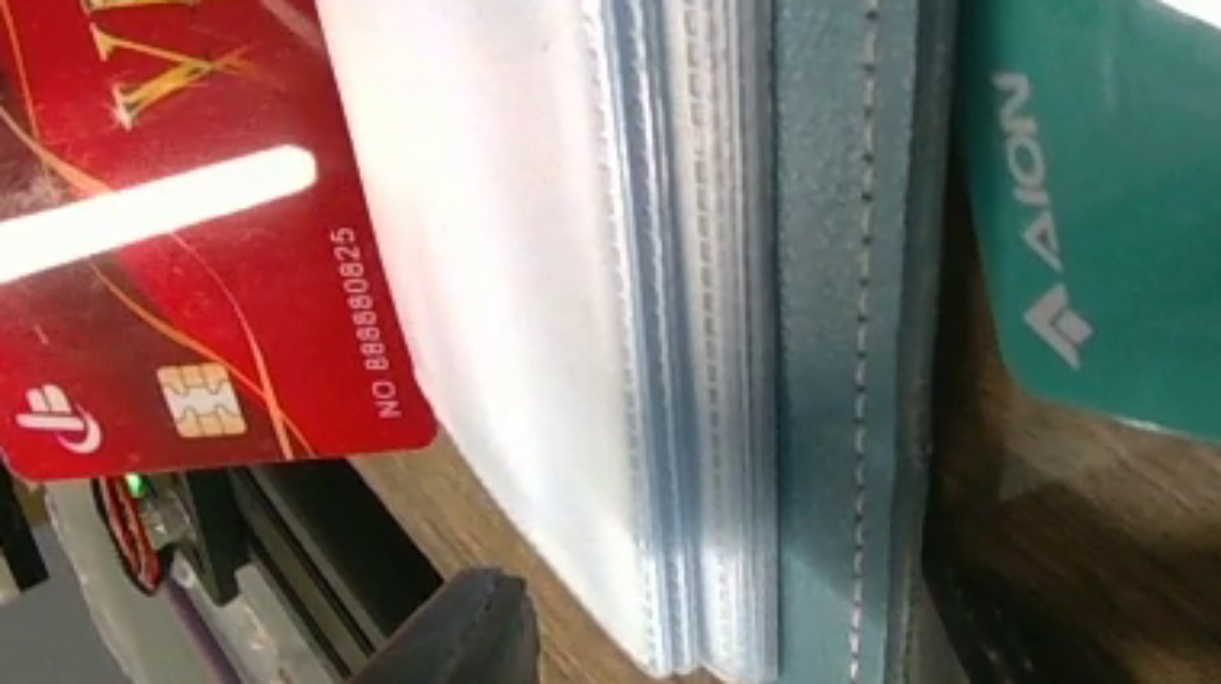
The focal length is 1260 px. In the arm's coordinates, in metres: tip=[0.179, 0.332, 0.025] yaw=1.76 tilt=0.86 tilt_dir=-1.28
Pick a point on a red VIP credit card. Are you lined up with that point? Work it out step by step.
Red VIP credit card: pixel (146, 252)
Spot straight below the gripper: (782, 604)
Offset right in the picture ≈ -0.078 m
Offset up in the picture ≈ 0.005 m
Picture right, in the arm's axes = (cos(yaw), sin(yaw)) = (cos(1.76), sin(1.76)) = (-0.188, 0.982)
Picture up, in the arm's axes = (-sin(yaw), cos(yaw)) = (-0.982, -0.188)
Move = offset right · picture right + offset up · picture up = -0.078 · (-0.188, 0.982) + 0.005 · (-0.982, -0.188) = (0.010, -0.078) m
Target = tip + move = (0.179, 0.332) + (0.010, -0.078) = (0.189, 0.254) m
Distance to move = √(0.010² + (-0.078)²) = 0.079 m
Lined up (within 0.02 m)? 0.079 ≥ 0.02, so no
